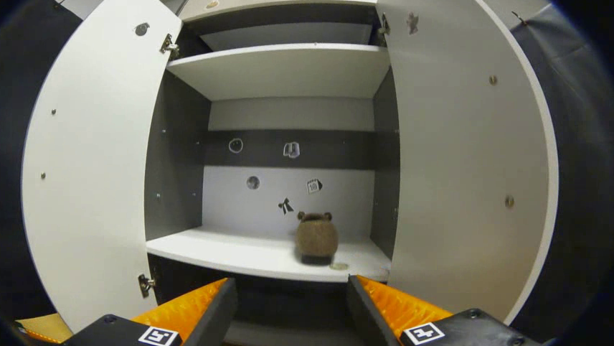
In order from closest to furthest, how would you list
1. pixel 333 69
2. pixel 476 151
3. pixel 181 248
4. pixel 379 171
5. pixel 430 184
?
1. pixel 476 151
2. pixel 430 184
3. pixel 181 248
4. pixel 333 69
5. pixel 379 171

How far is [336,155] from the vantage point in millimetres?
614

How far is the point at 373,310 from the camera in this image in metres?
0.096

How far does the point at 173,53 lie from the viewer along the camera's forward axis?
0.409m

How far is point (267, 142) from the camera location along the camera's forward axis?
63.2 cm

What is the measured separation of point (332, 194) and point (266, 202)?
0.181m

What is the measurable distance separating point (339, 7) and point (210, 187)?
65.8cm

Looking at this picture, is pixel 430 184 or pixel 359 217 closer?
pixel 430 184

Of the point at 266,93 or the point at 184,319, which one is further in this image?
the point at 266,93

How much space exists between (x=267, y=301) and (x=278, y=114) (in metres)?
0.588

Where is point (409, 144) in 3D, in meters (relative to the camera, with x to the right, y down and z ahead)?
(0.148, -0.046, 0.304)

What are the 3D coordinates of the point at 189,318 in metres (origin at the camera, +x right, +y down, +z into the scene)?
(-0.057, 0.083, 0.081)

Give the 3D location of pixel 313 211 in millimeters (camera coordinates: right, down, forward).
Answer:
(19, 116, 604)

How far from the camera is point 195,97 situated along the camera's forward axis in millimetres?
563

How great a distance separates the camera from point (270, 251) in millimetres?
445

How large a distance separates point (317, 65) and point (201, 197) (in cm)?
51.4

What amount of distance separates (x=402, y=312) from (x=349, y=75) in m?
0.535

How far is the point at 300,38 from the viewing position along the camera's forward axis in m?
0.559

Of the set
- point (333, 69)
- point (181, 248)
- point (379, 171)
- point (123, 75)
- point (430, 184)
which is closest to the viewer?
point (430, 184)

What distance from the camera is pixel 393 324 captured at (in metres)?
0.080

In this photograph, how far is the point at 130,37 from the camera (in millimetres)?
261

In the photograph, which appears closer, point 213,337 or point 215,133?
point 213,337

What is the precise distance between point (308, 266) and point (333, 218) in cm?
24.4
